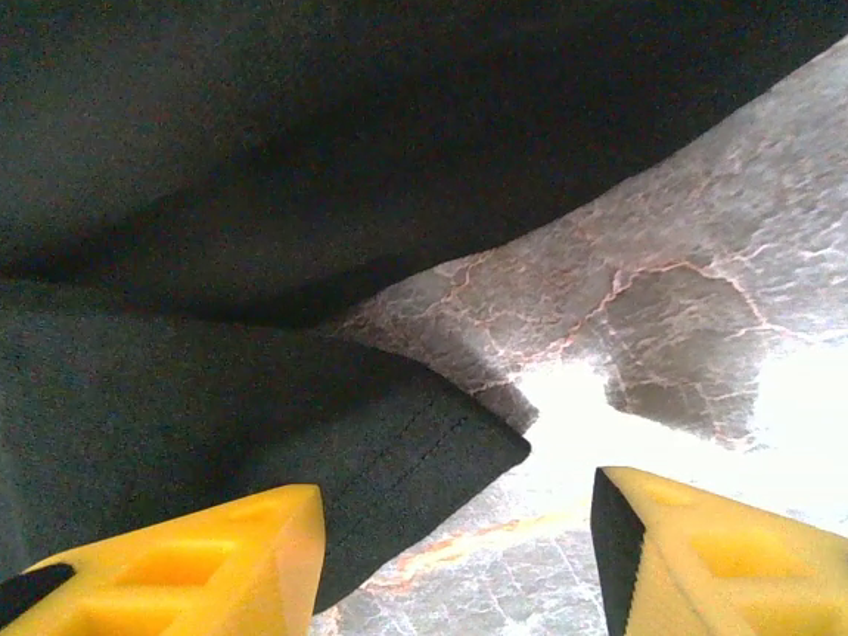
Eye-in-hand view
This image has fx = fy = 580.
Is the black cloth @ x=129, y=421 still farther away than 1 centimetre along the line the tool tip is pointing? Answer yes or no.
Yes
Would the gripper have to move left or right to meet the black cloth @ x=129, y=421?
It's left for the black cloth @ x=129, y=421.
